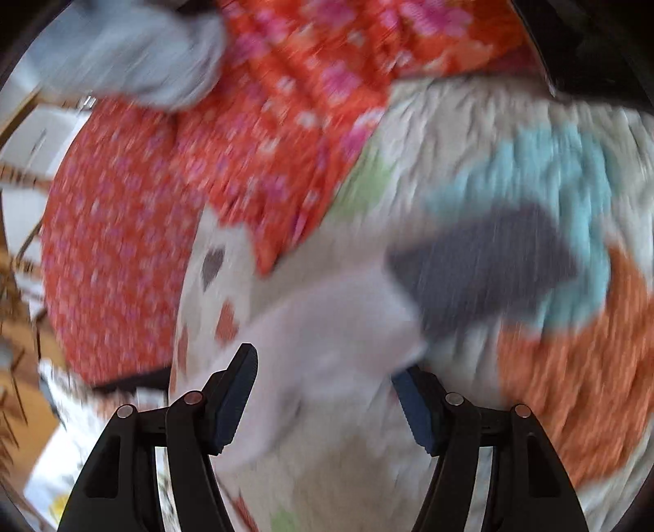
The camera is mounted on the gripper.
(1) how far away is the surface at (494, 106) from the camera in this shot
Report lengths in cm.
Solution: 8.8 cm.
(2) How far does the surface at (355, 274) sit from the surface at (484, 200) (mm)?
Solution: 84 mm.
